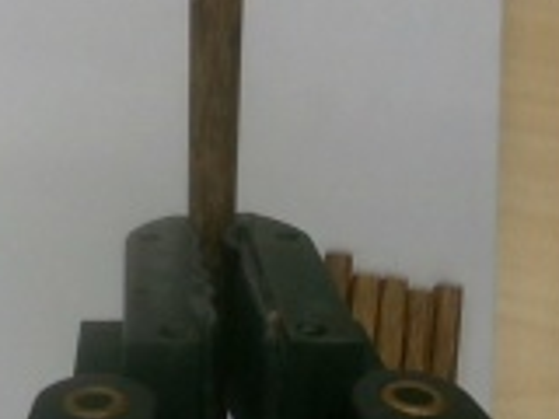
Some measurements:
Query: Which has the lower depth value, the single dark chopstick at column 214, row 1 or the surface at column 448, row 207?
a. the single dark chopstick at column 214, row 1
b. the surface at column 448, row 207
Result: a. the single dark chopstick at column 214, row 1
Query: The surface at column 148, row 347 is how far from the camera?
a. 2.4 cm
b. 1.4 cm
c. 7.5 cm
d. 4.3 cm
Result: c. 7.5 cm
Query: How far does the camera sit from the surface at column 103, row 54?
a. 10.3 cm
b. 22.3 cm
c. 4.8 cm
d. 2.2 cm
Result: b. 22.3 cm
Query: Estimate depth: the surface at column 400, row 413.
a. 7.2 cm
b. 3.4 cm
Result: a. 7.2 cm
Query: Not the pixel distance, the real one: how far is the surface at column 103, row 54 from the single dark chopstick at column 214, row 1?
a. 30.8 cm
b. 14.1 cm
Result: b. 14.1 cm
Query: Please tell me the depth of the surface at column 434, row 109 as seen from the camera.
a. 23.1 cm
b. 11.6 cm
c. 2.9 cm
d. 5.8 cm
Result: a. 23.1 cm
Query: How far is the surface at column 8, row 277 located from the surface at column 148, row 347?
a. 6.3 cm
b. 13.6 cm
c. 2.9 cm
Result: b. 13.6 cm
